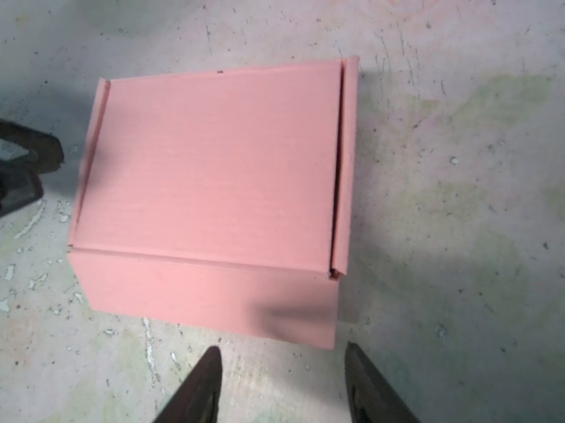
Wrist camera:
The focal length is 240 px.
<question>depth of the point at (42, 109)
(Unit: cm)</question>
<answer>22.7</answer>
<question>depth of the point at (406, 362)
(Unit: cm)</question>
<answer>12.5</answer>
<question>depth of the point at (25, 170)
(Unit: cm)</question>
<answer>10.5</answer>
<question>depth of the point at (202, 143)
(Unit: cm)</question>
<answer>12.8</answer>
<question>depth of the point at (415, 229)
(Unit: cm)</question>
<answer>13.8</answer>
